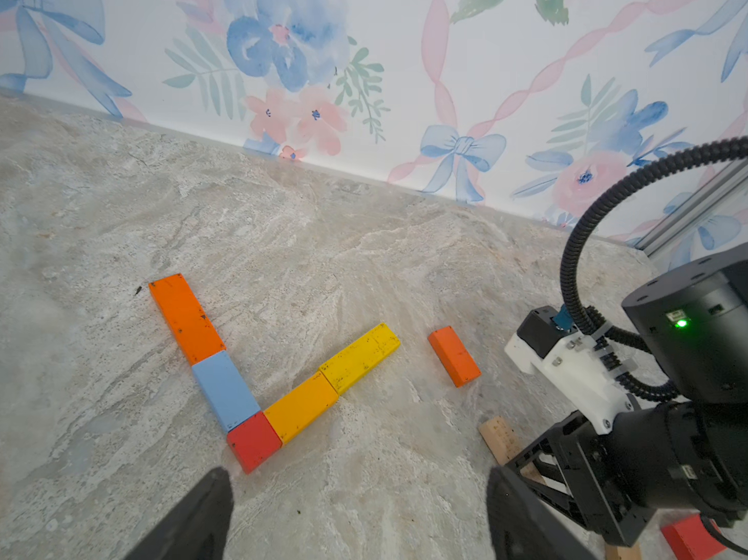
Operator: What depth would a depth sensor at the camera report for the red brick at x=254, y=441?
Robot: 260 millimetres.
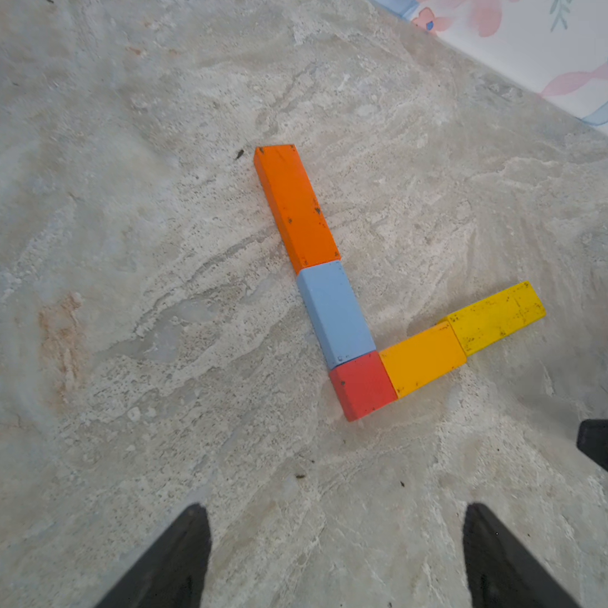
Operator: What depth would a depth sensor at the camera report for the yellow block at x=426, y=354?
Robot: 240 millimetres.
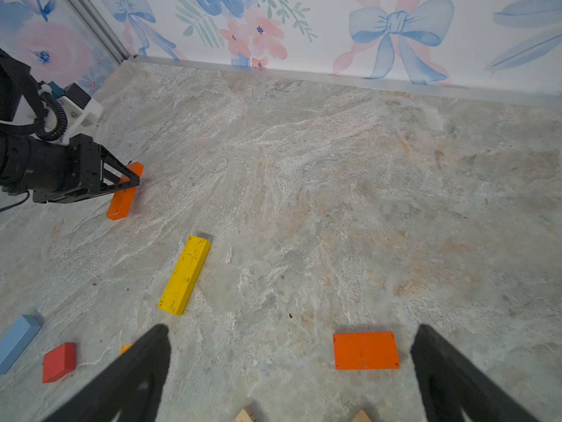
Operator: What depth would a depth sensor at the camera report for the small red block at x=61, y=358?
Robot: 312 millimetres.
